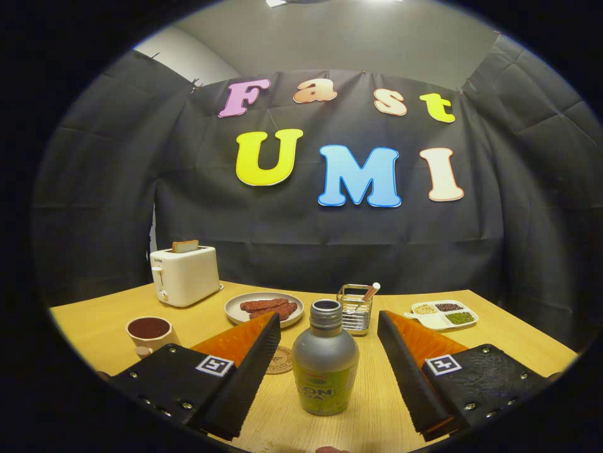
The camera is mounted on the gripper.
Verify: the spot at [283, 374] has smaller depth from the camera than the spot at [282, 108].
Yep
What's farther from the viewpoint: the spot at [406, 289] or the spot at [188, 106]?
The spot at [188, 106]
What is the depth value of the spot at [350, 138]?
79.6 centimetres
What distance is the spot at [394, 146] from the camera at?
76.2 centimetres
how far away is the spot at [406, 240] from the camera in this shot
70.8 centimetres
